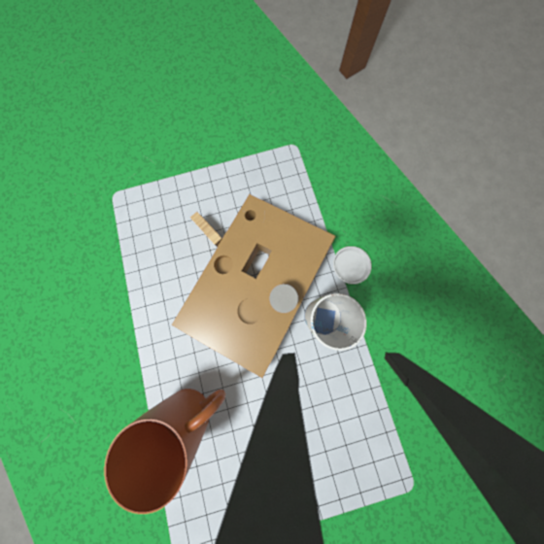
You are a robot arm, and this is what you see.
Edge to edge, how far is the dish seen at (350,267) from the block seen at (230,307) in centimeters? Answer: 1.5
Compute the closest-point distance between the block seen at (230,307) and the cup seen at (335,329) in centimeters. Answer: 1.1
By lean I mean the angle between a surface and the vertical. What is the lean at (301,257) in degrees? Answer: 90
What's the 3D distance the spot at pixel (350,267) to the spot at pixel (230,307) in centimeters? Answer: 17.5
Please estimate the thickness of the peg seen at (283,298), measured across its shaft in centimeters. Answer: 3.2
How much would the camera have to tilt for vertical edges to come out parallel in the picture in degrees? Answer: 81
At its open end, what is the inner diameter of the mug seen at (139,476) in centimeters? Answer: 7.3
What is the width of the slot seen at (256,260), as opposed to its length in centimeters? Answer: 2.2
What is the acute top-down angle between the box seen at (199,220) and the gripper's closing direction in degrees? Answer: 48
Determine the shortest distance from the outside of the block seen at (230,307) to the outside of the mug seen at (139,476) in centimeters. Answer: 3.2
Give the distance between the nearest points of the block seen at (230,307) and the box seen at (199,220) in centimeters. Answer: 0.6
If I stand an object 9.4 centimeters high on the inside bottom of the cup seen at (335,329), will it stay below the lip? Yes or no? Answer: No
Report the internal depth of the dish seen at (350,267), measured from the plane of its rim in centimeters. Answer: 0.7
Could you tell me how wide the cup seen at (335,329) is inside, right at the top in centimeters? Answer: 5.3
